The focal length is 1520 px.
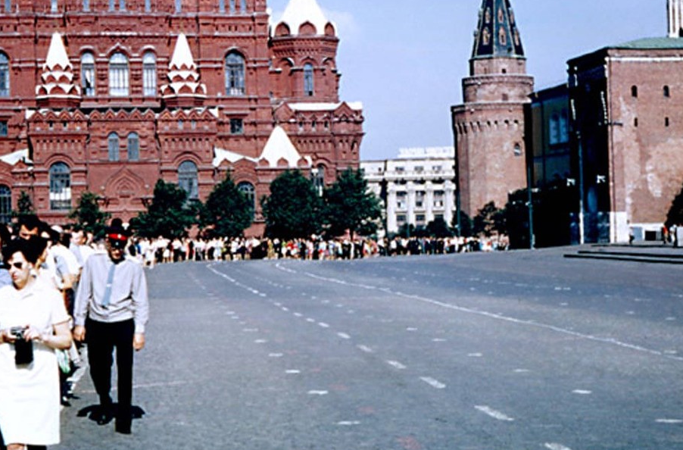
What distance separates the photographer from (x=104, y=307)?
12.7 meters

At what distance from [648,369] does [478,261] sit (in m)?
47.8

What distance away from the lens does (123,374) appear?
41.0 ft

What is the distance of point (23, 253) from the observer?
375 inches

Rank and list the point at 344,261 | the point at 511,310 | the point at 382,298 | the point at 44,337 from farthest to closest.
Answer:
1. the point at 344,261
2. the point at 382,298
3. the point at 511,310
4. the point at 44,337

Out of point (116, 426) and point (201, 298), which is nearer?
point (116, 426)

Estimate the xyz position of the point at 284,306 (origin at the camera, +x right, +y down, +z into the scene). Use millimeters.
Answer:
(-1149, 1635, 30564)

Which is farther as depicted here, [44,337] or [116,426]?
[116,426]

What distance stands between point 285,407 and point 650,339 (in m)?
7.78

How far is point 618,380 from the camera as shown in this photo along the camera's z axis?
14.7 metres

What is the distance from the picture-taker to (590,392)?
13.7 metres

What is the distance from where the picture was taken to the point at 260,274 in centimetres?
5464

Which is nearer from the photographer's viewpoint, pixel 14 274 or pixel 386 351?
pixel 14 274

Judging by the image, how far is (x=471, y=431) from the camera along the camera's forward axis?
37.7 feet

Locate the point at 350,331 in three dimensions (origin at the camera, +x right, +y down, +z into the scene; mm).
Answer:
(128, 1568, 22426)

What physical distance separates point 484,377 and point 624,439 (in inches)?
177

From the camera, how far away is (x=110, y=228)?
520 inches

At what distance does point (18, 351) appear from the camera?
920 centimetres

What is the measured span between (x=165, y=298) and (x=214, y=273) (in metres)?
22.3

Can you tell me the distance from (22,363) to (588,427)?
4.48 meters

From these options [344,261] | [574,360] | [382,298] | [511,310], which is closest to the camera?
[574,360]

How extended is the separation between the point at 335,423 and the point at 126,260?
7.53 ft

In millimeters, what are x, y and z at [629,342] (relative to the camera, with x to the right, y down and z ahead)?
(3627, 1482, 19172)
